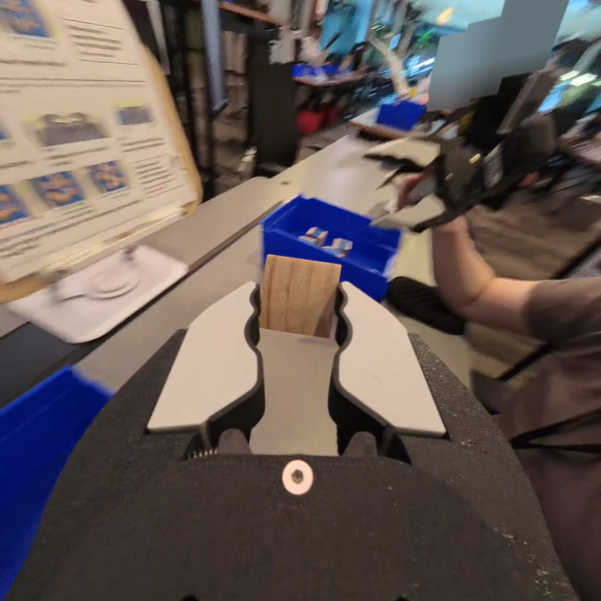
Input: What's the range from the camera to the grey table at (x=172, y=313)?
A. 8.0 in
B. 38.1 in
C. 17.5 in
D. 82.9 in
Output: C
Input: What's the camera depth reading for the printed poster board at (x=81, y=130)?
A. 11.6 in
B. 17.1 in
Output: A
Input: What's the 3D distance the printed poster board at (x=81, y=130) to the wooden cube at (x=297, y=294)?
A. 54.3 in
B. 14.2 in
C. 27.8 in
D. 7.3 in
Output: B
